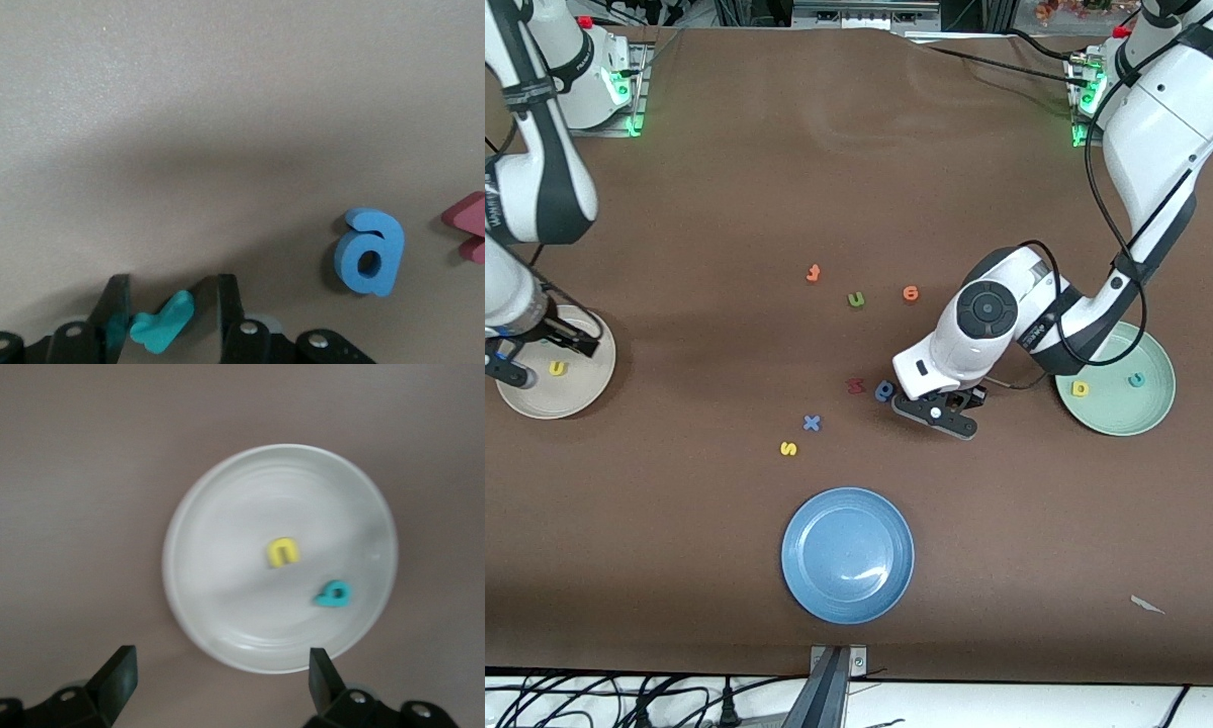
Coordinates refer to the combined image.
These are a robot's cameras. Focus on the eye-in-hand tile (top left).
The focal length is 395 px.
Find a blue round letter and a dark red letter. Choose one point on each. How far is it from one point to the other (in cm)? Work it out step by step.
Blue round letter: pixel (369, 252), depth ≈ 15.9 cm
Dark red letter: pixel (481, 226), depth ≈ 15.5 cm
Gap across the image ≈ 4.4 cm
Depth gap = 15.9 − 15.5 = 0.4 cm
Distance = √(gap across the image² + depth gap²) = √(4.4² + 0.4²) = 4.4 cm
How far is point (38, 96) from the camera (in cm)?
14.8
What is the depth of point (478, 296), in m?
0.165
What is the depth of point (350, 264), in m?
0.153
